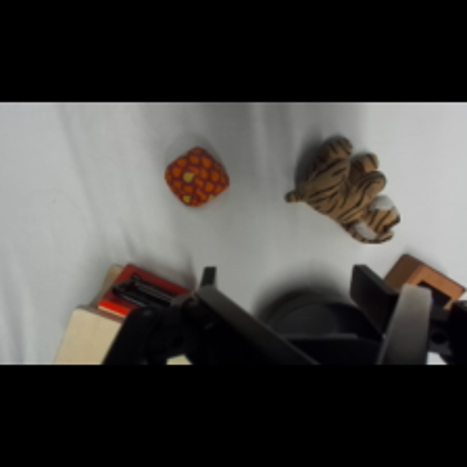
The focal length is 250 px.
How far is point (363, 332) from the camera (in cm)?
37.1
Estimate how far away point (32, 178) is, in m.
0.311
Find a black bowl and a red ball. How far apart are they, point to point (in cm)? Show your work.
Black bowl: pixel (313, 315), depth ~ 39.2 cm
Red ball: pixel (197, 176), depth ~ 26.8 cm
Offset in the image plane ~ 24.9 cm
Depth offset = 39.2 - 26.8 = 12.4 cm
Distance = sqrt(offset in the image plane**2 + depth offset**2) = sqrt(24.9**2 + 12.4**2) = 27.8 cm
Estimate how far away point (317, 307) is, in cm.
38.8
